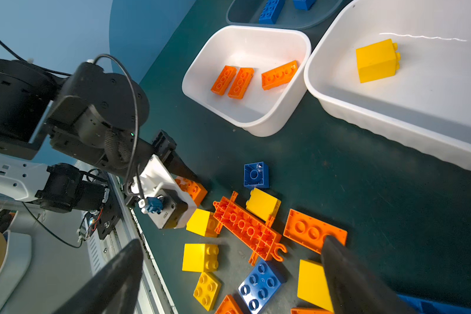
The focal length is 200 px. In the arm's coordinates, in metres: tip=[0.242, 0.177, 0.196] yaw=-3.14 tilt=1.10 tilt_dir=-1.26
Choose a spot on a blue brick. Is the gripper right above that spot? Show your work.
Blue brick: at (264, 280)
Spot straight below the gripper: (308, 257)
Gap right in the picture ≈ -0.051 m
Gap up in the picture ≈ -0.022 m
Picture right, in the arm's axes = (cos(yaw), sin(yaw)) = (cos(-3.14), sin(-3.14)) = (-1.000, -0.002)
Picture up, in the arm's axes = (-sin(yaw), cos(yaw)) = (0.002, -1.000)
Move = gap right * picture right + gap up * picture up = -0.051 * (-1.000, -0.002) + (-0.022) * (0.002, -1.000) = (0.051, 0.022) m
Goal = tip + move = (0.242, 0.177) + (0.051, 0.022) = (0.293, 0.199) m
Distance to move = sqrt(0.051^2 + 0.022^2) = 0.056 m
Lined up (within 0.02 m)? 0.056 >= 0.02, so no
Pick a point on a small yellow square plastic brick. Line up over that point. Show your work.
Small yellow square plastic brick: at (311, 284)
Spot straight below the gripper: (308, 257)
Gap right in the picture ≈ 0.004 m
Gap up in the picture ≈ -0.023 m
Picture right, in the arm's axes = (cos(yaw), sin(yaw)) = (cos(-3.14), sin(-3.14)) = (-1.000, -0.002)
Picture up, in the arm's axes = (-sin(yaw), cos(yaw)) = (0.002, -1.000)
Move = gap right * picture right + gap up * picture up = 0.004 * (-1.000, -0.002) + (-0.023) * (0.002, -1.000) = (-0.004, 0.023) m
Goal = tip + move = (0.242, 0.177) + (-0.004, 0.023) = (0.238, 0.200) m
Distance to move = sqrt((-0.004)^2 + 0.023^2) = 0.023 m
Lined up before the move (within 0.02 m)? 0.023 >= 0.02, so no
